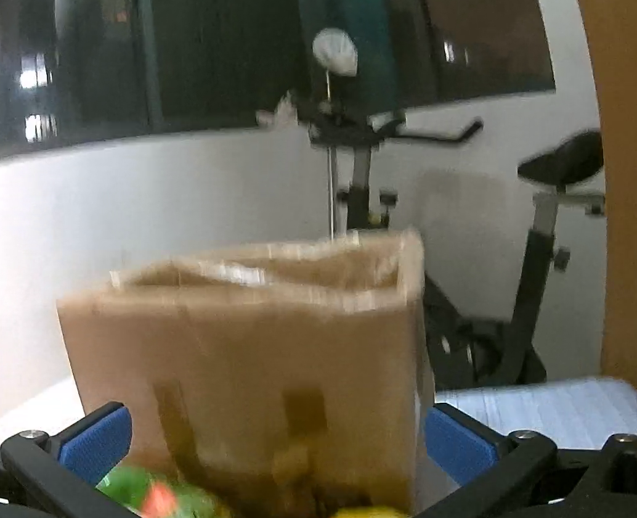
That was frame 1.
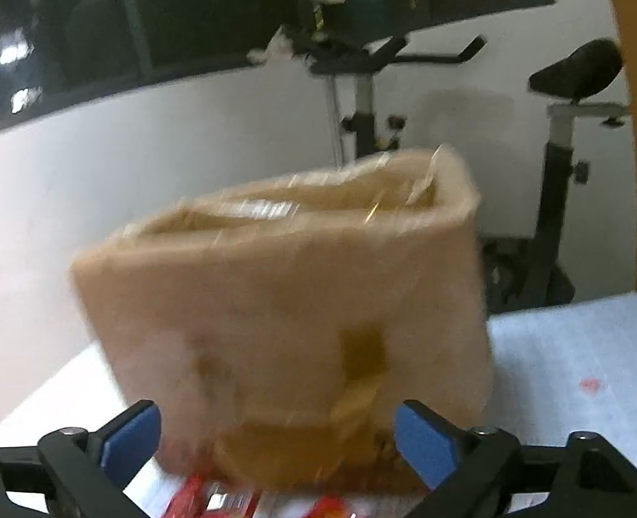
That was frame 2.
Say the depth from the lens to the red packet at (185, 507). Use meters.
0.3
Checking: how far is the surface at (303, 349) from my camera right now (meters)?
0.3
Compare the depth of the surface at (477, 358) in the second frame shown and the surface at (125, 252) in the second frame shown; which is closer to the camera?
surface at (477, 358) in the second frame shown
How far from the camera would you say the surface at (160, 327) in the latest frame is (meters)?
0.3
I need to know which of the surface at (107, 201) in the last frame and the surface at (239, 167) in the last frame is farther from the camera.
surface at (239, 167) in the last frame
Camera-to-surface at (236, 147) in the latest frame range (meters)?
1.4
